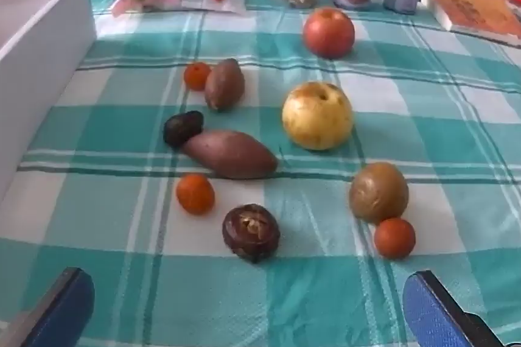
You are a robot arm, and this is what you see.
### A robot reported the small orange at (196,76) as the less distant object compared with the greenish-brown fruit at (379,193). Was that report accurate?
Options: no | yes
no

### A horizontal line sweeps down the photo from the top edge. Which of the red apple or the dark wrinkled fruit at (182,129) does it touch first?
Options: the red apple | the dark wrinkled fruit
the red apple

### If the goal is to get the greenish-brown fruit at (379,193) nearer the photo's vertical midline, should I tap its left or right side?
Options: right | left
right

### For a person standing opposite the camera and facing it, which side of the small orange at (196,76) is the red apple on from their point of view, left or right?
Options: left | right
left

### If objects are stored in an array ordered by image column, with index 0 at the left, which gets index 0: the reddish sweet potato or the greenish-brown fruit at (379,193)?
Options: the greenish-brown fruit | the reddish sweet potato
the reddish sweet potato

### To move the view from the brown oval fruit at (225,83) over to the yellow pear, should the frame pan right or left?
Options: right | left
right

